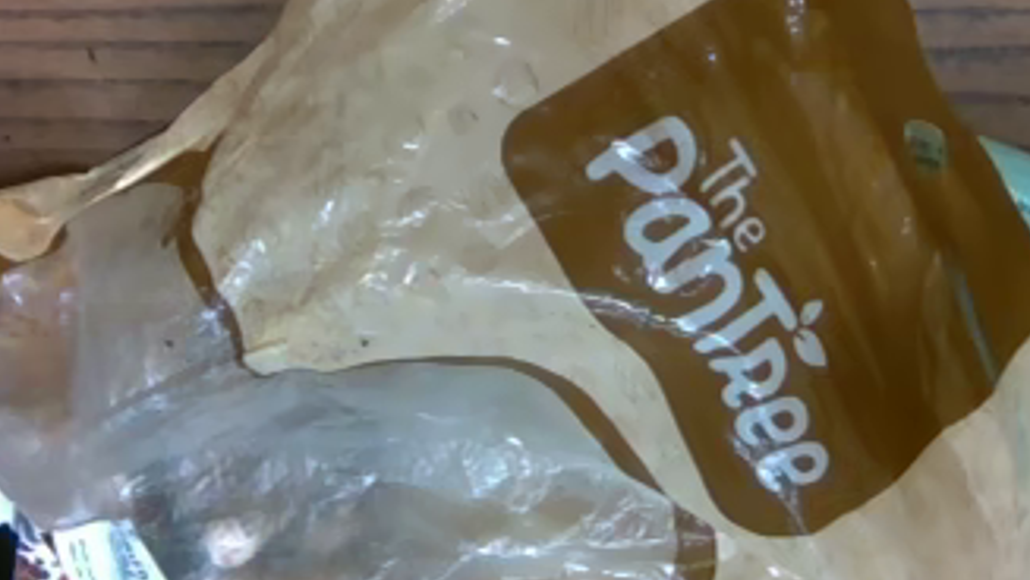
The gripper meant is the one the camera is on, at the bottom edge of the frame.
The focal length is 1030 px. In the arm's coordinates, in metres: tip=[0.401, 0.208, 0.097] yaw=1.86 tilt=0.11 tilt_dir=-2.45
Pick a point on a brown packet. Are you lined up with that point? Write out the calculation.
Brown packet: pixel (540, 345)
Where the gripper would land: (568, 364)
Error right in the picture: about -0.004 m
Error up in the picture: about 0.003 m
Picture right, in the arm's axes = (cos(yaw), sin(yaw)) = (cos(1.86), sin(1.86)) = (-0.285, 0.958)
Picture up, in the arm's axes = (-sin(yaw), cos(yaw)) = (-0.958, -0.285)
Move = error right * picture right + error up * picture up = -0.004 * (-0.285, 0.958) + 0.003 * (-0.958, -0.285) = (-0.002, -0.005) m
Goal = tip + move = (0.401, 0.208) + (-0.002, -0.005) = (0.399, 0.203) m
Distance to move = sqrt((-0.002)^2 + (-0.005)^2) = 0.005 m
Lined up (within 0.02 m)? 0.005 < 0.02, so yes
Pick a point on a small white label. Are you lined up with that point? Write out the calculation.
Small white label: pixel (111, 575)
Where the gripper would land: (568, 364)
Error right in the picture: about -0.084 m
Error up in the picture: about -0.062 m
Picture right, in the arm's axes = (cos(yaw), sin(yaw)) = (cos(1.86), sin(1.86)) = (-0.285, 0.958)
Picture up, in the arm's axes = (-sin(yaw), cos(yaw)) = (-0.958, -0.285)
Move = error right * picture right + error up * picture up = -0.084 * (-0.285, 0.958) + (-0.062) * (-0.958, -0.285) = (0.083, -0.063) m
Goal = tip + move = (0.401, 0.208) + (0.083, -0.063) = (0.484, 0.145) m
Distance to move = sqrt(0.083^2 + (-0.063)^2) = 0.104 m
Lined up (within 0.02 m)? 0.104 >= 0.02, so no
